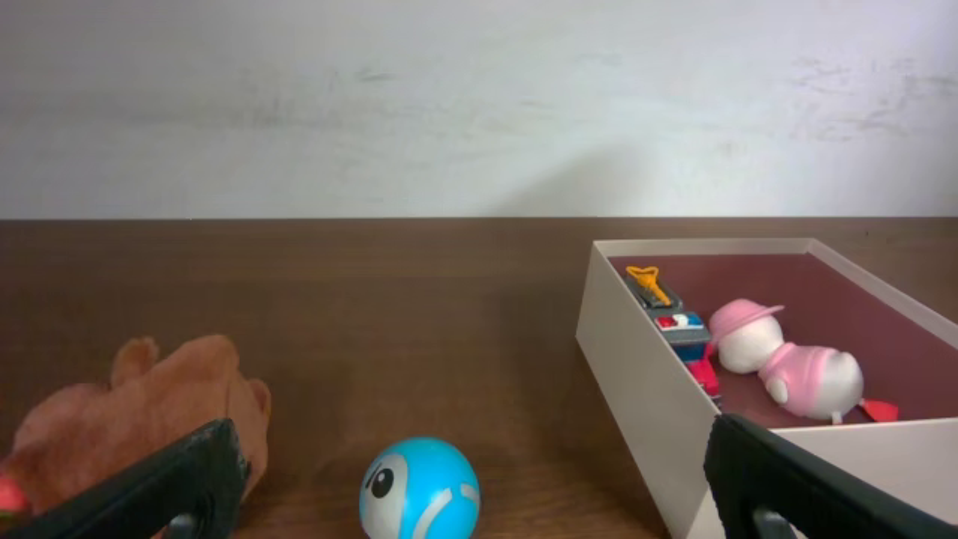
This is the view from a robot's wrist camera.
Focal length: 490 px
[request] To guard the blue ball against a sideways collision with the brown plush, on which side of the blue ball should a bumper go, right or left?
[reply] Left.
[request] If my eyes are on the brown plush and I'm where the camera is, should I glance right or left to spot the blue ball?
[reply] Right.
